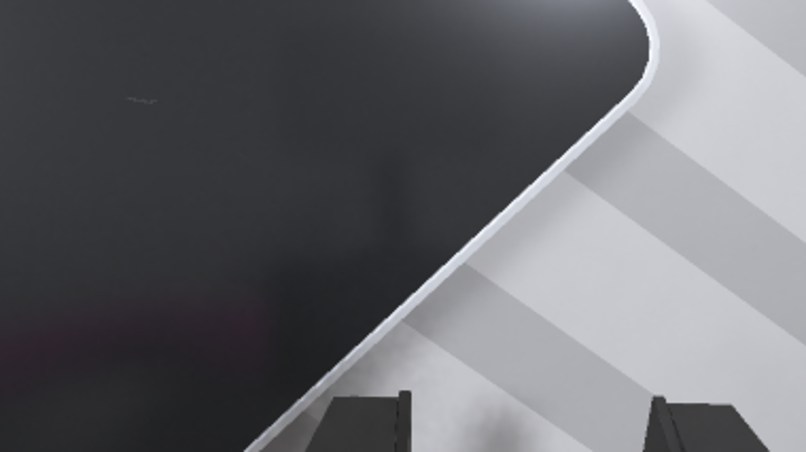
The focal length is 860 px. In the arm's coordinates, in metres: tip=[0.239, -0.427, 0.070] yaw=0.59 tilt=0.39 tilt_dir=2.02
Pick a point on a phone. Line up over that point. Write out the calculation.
Phone: pixel (164, 192)
Spot straight below the gripper: (480, 313)
Offset right in the picture ≈ -0.048 m
Offset up in the picture ≈ 0.020 m
Picture right, in the arm's axes = (cos(yaw), sin(yaw)) = (cos(0.59), sin(0.59)) = (0.831, 0.556)
Picture up, in the arm's axes = (-sin(yaw), cos(yaw)) = (-0.556, 0.831)
Move = offset right × picture right + offset up × picture up = -0.048 × (0.831, 0.556) + 0.020 × (-0.556, 0.831) = (-0.051, -0.010) m
Target = tip + move = (0.239, -0.427) + (-0.051, -0.010) = (0.188, -0.437) m
Distance to move = √((-0.051)² + (-0.010)²) = 0.052 m
Lined up before moving (within 0.02 m)? 0.052 ≥ 0.02, so no
